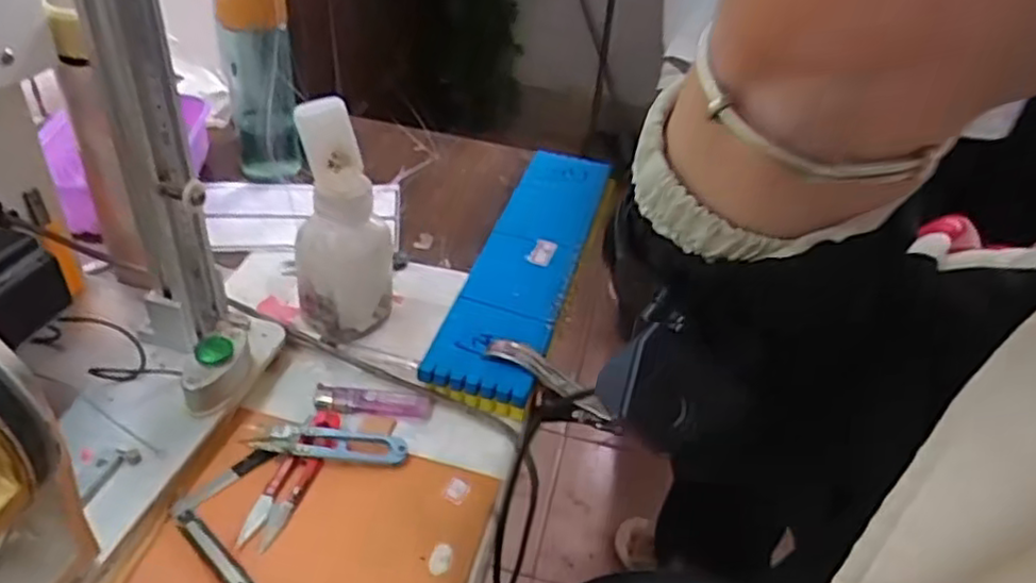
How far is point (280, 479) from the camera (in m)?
0.44
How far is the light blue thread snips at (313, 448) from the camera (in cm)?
46.4
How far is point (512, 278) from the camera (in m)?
0.62
